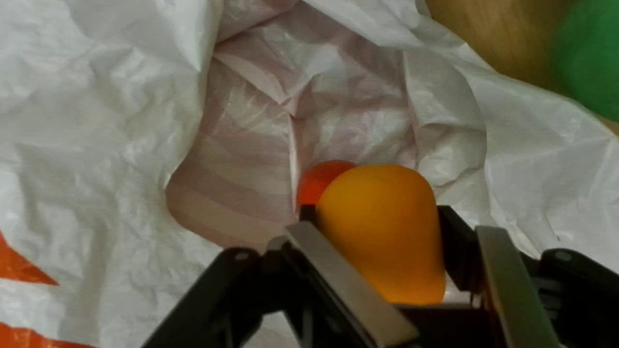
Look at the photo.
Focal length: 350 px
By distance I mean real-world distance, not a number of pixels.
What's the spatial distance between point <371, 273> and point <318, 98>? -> 11.6 cm
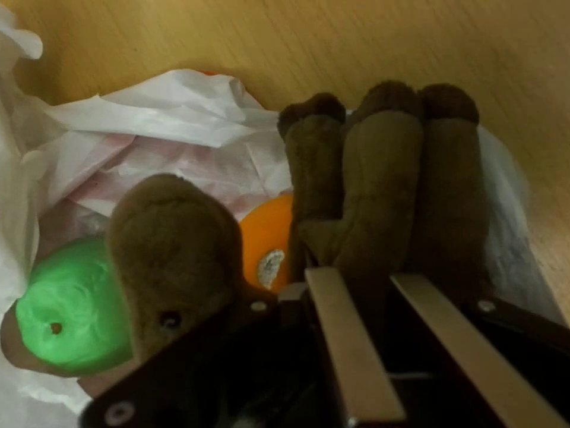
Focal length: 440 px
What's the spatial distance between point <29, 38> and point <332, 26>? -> 17.6 cm
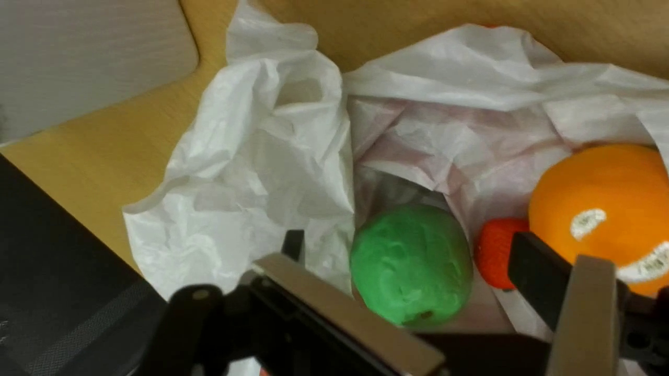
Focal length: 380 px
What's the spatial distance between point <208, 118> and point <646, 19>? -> 22.6 cm
